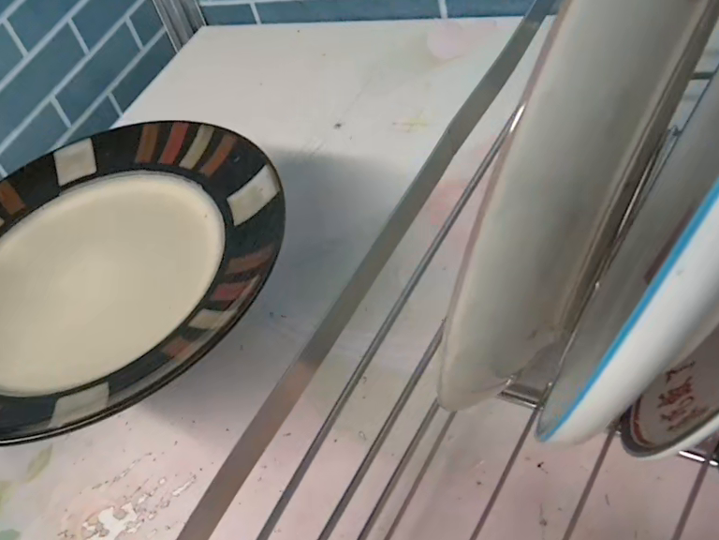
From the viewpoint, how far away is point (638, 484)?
0.301m

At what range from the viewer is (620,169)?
0.206 metres

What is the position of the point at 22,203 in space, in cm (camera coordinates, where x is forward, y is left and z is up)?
(34.8, 19.8, 3.9)

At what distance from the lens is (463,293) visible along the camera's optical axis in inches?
7.87

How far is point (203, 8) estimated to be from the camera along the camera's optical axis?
768 mm

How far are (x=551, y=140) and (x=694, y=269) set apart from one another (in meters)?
0.043

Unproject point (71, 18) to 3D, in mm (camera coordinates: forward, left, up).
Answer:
(662, 306, 250)

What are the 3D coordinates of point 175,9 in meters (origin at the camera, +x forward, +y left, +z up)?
(0.752, 0.216, 0.278)

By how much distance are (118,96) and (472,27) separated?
0.391 meters

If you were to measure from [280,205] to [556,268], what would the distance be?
5.40 inches

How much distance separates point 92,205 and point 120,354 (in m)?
0.111

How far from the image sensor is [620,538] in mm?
287

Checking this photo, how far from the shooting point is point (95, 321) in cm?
30.2

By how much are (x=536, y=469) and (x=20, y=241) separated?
0.961 feet

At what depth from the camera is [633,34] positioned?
187 millimetres

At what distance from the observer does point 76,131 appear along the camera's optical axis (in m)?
0.688

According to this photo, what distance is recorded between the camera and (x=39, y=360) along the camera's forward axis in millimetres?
283

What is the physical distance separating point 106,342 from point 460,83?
13.43 inches
